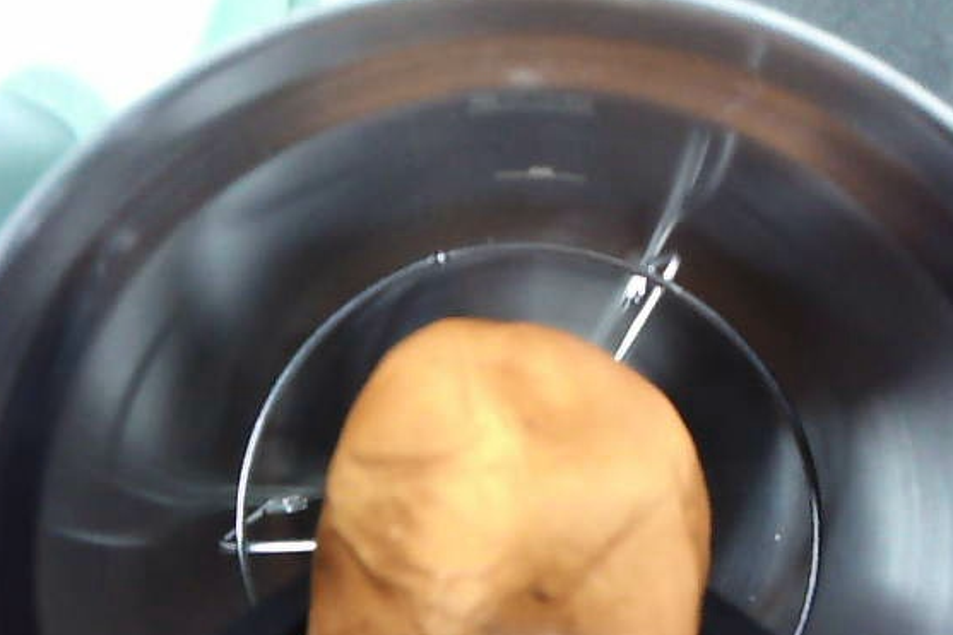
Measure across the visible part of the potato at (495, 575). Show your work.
Actual size ≈ 4.5 cm
Endpoints: (317, 555), (701, 599)
Apparent size = √((701 − 317)² + (599 − 555)²) = 387 px
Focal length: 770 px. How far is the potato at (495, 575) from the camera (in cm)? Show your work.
Depth = focal length × actual size ÷ apparent size = 770 × 4.5 ÷ 387 = 9.0 cm
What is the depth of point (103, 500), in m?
0.134
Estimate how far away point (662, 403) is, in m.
0.096
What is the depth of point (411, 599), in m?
0.083
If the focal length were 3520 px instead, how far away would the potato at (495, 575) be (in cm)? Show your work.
Depth = focal length × actual size ÷ apparent size = 3520 × 4.5 ÷ 387 = 40.9 cm
